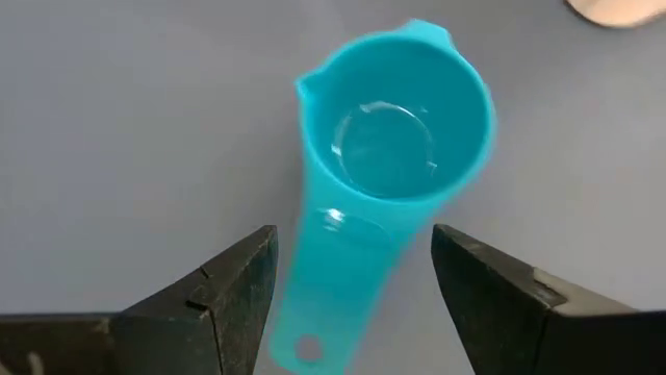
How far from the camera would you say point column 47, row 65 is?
Its depth is about 0.207 metres.
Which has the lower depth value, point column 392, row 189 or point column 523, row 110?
That's point column 392, row 189.
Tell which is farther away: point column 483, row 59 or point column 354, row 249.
It would be point column 483, row 59.
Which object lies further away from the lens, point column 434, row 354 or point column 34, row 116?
Point column 34, row 116 is the farther one.
